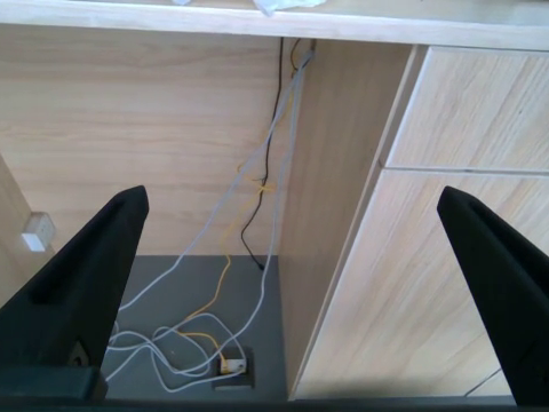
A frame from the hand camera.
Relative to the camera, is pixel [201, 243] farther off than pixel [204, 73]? yes
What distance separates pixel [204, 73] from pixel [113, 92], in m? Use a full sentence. The vector from pixel [204, 73] to pixel [113, 92] has a length of 0.209 meters.
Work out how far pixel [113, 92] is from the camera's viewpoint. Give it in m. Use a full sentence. From the viewpoint of this photo, pixel [113, 92] is 0.856 meters away.
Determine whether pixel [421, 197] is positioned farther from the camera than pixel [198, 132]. no
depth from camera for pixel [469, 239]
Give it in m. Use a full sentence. From where the picture was taken, pixel [469, 239] is about 0.114 meters away.
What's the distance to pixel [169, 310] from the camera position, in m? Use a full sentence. Looking through the camera, pixel [169, 310] is about 1.141 meters away.
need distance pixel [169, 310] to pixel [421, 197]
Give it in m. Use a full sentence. The vector from pixel [169, 310] to pixel [421, 197] has a length of 0.928 meters.
